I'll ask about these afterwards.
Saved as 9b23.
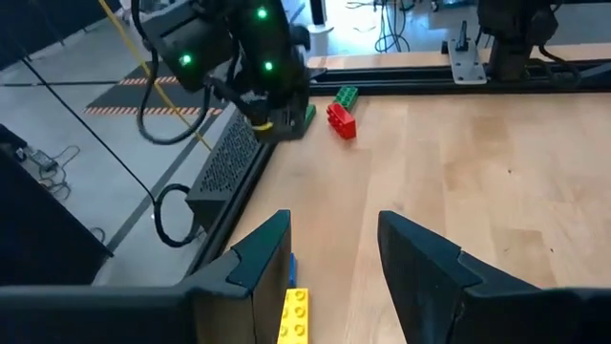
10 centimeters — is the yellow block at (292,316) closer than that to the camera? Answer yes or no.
No
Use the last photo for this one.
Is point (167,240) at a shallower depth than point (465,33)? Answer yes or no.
No
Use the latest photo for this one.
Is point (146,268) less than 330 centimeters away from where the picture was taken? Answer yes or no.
Yes
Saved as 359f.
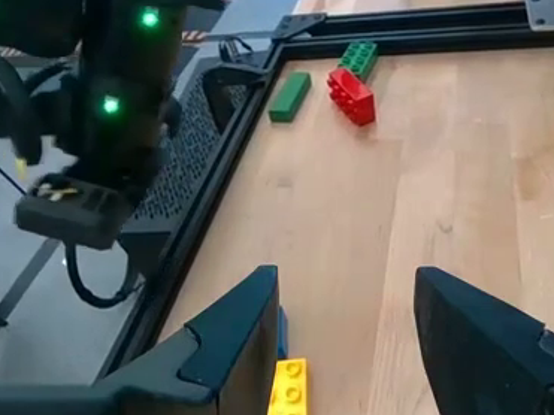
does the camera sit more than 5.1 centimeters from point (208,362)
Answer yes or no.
Yes
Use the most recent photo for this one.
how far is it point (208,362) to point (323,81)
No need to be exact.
52 centimeters
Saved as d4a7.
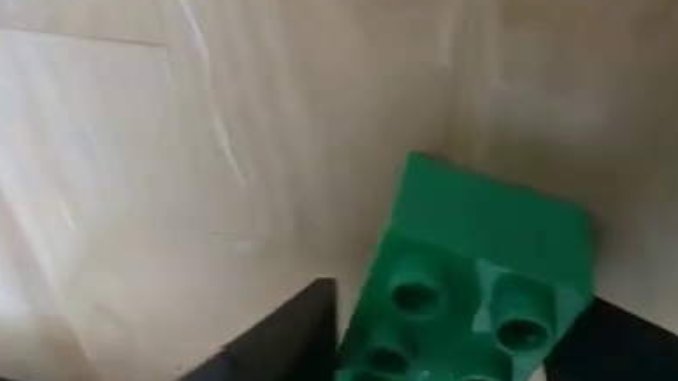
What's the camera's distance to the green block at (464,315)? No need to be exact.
8 centimeters
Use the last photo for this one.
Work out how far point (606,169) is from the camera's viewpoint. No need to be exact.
8 centimeters
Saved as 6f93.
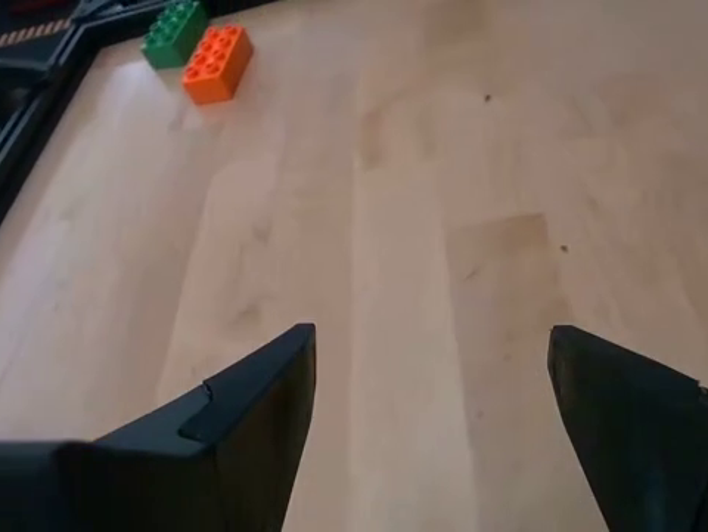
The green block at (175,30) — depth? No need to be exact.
40 centimeters
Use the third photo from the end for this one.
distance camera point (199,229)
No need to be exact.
42 centimeters
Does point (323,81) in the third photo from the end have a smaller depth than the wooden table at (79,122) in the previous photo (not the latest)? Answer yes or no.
No
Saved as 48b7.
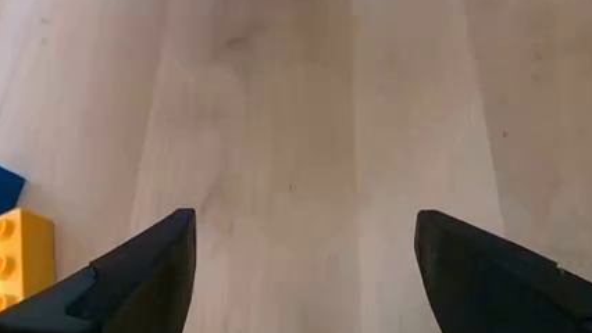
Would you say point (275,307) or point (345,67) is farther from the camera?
Point (345,67)
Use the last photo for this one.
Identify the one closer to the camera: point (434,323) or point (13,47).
Point (434,323)
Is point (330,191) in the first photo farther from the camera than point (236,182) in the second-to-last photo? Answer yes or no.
Yes
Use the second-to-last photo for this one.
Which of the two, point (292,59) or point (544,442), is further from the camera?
Point (292,59)
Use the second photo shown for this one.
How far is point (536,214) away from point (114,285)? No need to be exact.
137 centimeters
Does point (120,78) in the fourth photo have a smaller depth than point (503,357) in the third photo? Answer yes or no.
No
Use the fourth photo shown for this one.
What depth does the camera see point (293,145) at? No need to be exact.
30 centimeters
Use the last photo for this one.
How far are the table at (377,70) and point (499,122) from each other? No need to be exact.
5 centimeters
